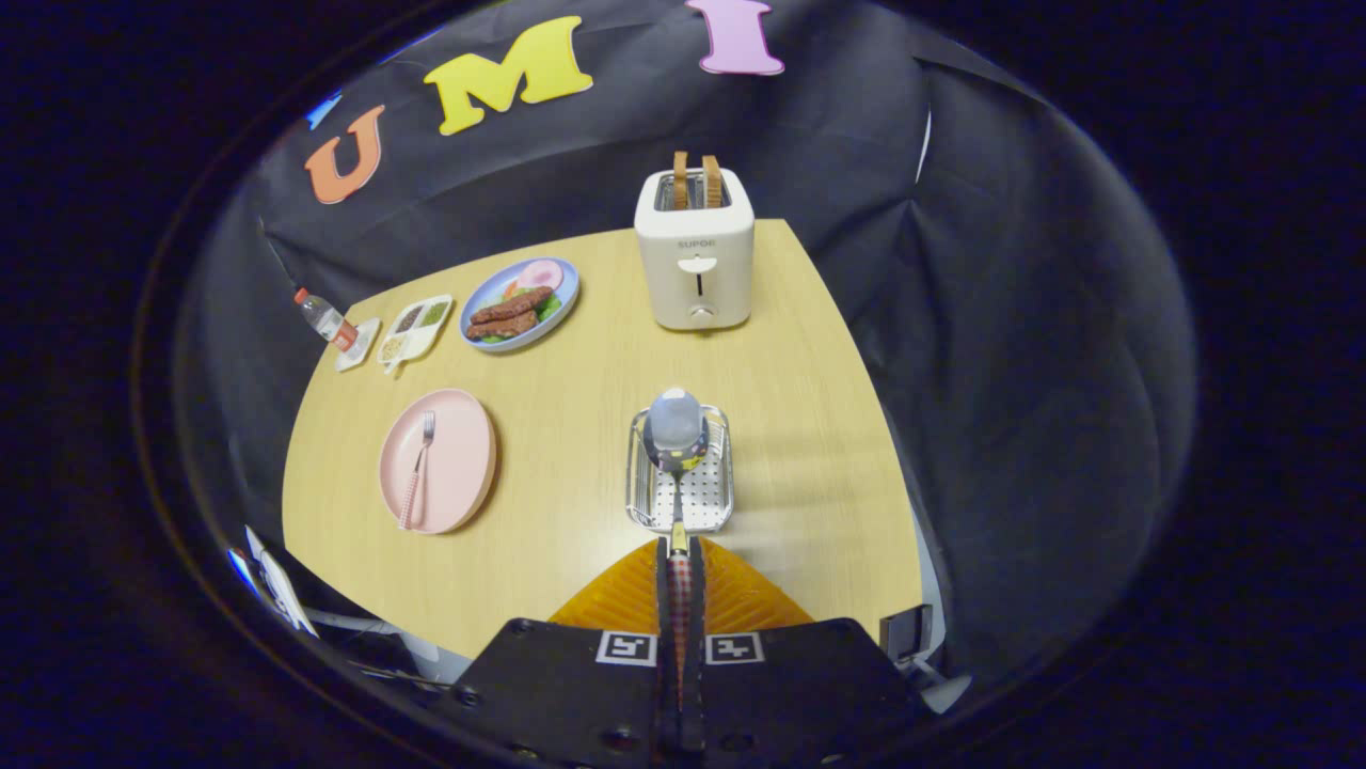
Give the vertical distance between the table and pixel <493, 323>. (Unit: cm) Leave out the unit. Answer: 3.2
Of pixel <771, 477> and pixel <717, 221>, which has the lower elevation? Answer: pixel <771, 477>
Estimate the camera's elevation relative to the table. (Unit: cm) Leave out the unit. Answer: 32.8
